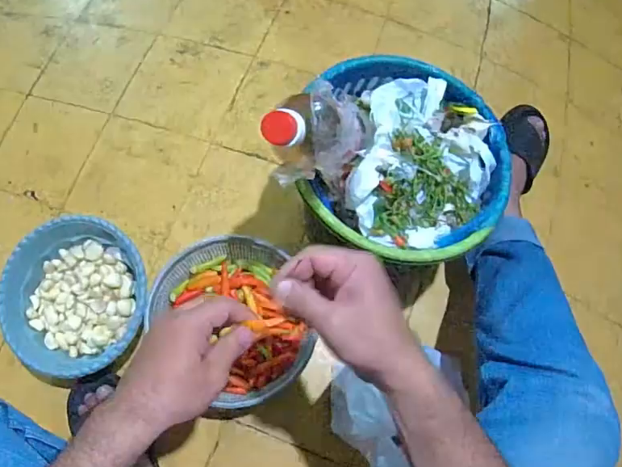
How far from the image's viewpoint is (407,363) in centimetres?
35.3

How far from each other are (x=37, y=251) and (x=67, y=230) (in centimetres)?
6.0

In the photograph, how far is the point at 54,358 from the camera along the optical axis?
0.630 meters

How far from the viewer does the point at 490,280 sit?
0.621m

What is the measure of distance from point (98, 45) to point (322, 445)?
0.873m

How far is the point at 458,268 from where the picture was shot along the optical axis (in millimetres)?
798

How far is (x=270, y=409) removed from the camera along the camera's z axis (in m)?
0.711

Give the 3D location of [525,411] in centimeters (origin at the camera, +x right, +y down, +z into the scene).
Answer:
(22.1, 16.2, 44.0)

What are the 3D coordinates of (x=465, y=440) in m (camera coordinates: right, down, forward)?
(0.124, 0.149, 0.342)

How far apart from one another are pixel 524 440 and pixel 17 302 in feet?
2.298

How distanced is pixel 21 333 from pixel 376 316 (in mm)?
562

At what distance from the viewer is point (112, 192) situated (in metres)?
0.811

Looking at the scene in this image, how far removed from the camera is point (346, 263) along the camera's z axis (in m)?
0.373

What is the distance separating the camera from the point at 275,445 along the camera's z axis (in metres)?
0.698

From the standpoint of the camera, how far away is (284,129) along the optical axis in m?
0.422

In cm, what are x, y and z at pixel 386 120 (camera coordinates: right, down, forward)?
(9.2, -13.6, 57.9)
